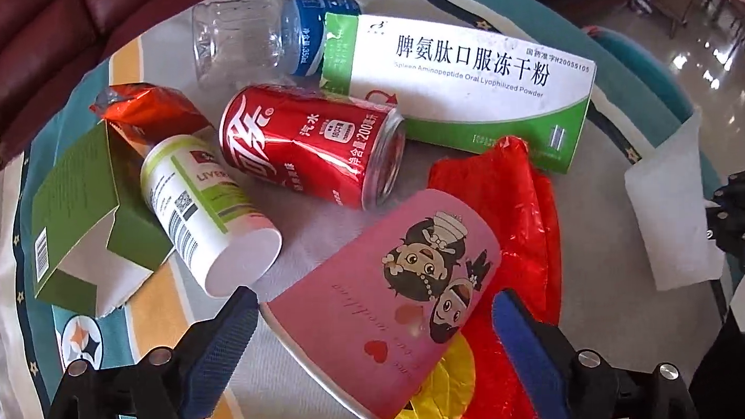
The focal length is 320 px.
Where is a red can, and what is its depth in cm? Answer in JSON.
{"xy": [334, 148], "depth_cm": 14.4}
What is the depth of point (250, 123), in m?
0.155
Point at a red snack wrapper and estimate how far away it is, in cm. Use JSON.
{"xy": [147, 112], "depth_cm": 16.2}
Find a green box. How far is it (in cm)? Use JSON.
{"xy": [97, 238], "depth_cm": 12.7}
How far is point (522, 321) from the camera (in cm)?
8.7
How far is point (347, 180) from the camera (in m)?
0.148
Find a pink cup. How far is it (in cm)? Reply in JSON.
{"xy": [369, 323], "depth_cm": 9.5}
